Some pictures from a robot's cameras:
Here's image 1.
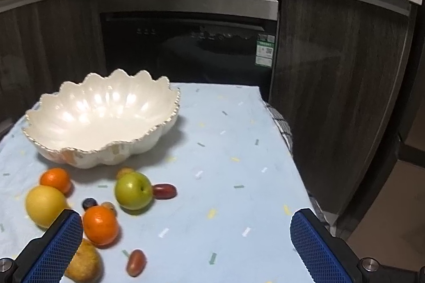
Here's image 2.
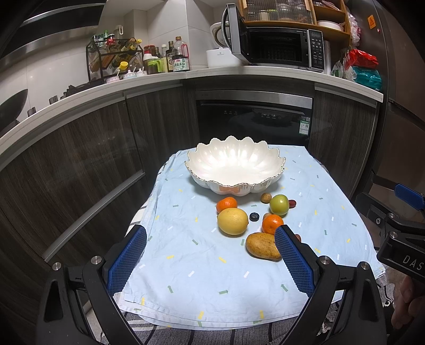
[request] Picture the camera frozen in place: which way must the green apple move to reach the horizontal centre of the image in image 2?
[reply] Left.
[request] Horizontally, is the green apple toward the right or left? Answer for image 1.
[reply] Left.
